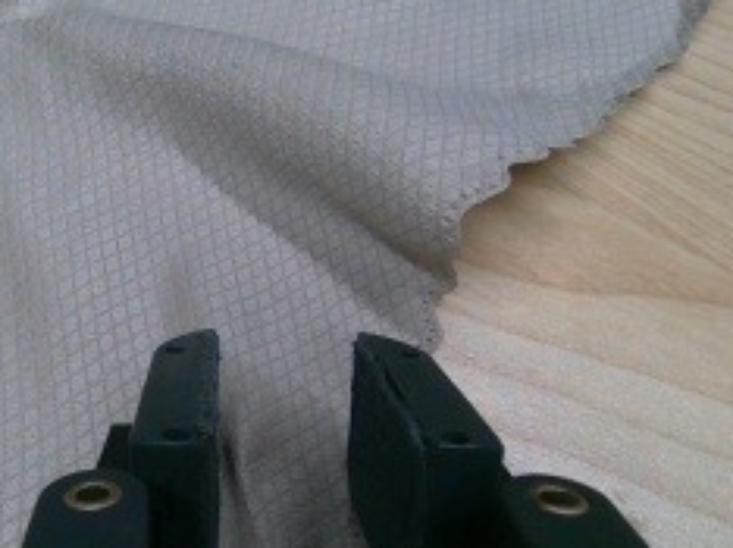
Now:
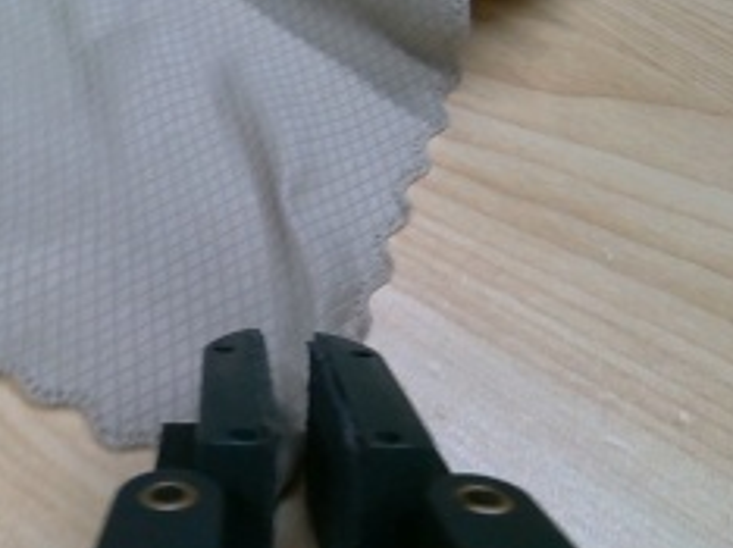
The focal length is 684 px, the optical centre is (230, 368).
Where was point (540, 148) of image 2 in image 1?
[553, 370]
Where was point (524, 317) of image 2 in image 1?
out of view
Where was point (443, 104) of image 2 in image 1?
[435, 313]
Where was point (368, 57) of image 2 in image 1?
[346, 248]
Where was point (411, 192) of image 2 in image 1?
hidden
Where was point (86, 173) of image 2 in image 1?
[8, 422]
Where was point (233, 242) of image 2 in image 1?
hidden
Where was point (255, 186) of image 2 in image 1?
hidden
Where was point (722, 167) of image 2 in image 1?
out of view
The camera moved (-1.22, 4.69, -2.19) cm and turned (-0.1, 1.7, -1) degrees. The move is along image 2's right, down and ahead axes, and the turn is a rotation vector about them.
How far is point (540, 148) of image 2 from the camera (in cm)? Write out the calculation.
In image 1: (553, 370)
Lens distortion: small
Without the rotation = (553, 370) rotated by (0.1, -1.7, 1) degrees = (528, 374)
Parallax in y = 374 − 148 = 226 px
Pixels from centre = 374 − 368 = 6 px
Depth = (focal length × move down − pixels from centre × move ahead) ÷ parallax = (684 × 4.69 − 6 × (-2.19)) ÷ 226 = (3207.96 − (-13.14)) ÷ 226 = 3221.1 ÷ 226 = 14.3 cm
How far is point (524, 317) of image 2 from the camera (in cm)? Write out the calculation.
In image 1: out of view, so can't triangulate
Depth by eye ≈ 12.4 cm
